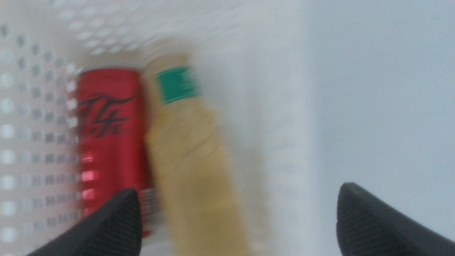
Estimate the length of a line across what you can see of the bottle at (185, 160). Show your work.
Real size ~ 5.4 cm
Edge pixels: (154, 169), (223, 150)
Size in the image = sqrt((223 - 154)**2 + (169 - 150)**2) = 72 px
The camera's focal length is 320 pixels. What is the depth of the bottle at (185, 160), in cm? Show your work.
Distance from the camera = focal length * real size / size in the image = 320 * 5.4 / 72 = 24.0 cm
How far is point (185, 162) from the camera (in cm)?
23.6
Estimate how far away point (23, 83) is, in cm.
22.6
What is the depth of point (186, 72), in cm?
25.3
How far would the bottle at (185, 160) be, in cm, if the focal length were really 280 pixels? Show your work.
Distance from the camera = focal length * real size / size in the image = 280 * 5.4 / 72 = 21.0 cm
